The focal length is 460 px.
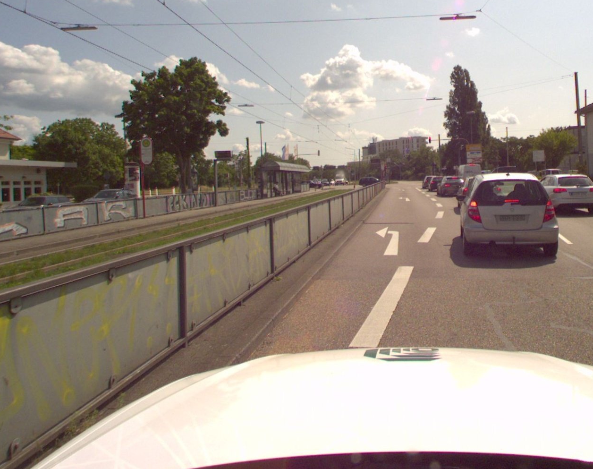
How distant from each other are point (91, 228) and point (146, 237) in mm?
4053

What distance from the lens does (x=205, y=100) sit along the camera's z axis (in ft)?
147

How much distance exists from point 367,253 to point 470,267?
7.83 ft

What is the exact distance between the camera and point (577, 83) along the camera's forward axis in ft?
134

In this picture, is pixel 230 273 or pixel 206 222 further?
pixel 206 222

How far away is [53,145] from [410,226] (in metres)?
56.6

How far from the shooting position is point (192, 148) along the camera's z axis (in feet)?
151

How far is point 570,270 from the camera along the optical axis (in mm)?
6623

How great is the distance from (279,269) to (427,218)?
32.5ft

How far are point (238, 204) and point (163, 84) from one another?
17.9 m

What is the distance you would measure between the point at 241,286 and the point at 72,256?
27.4 feet

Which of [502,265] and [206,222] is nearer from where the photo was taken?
[502,265]

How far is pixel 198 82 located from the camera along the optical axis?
140ft

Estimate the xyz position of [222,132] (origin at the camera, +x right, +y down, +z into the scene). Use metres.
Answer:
(-6.68, -9.68, 45.52)

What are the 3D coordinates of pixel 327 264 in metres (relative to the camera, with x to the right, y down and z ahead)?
(0.60, 0.50, 8.12)

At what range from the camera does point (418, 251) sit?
9146 millimetres

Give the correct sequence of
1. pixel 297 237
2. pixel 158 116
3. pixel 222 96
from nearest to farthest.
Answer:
pixel 297 237 < pixel 158 116 < pixel 222 96

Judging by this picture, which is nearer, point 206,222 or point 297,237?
point 297,237

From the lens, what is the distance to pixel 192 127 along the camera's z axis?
45.1 metres

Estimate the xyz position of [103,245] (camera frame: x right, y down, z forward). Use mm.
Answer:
(-5089, 194, 14261)

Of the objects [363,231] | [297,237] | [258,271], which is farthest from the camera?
[363,231]

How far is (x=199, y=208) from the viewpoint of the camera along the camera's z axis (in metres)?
28.2

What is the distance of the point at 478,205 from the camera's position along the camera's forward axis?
776cm
